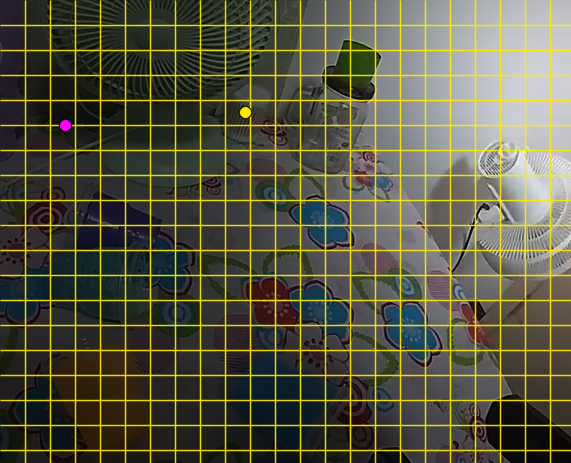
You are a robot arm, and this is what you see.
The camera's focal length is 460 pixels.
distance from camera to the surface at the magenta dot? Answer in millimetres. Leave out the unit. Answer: 568
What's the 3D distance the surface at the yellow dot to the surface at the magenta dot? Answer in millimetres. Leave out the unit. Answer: 247
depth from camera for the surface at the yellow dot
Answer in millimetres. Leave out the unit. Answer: 614
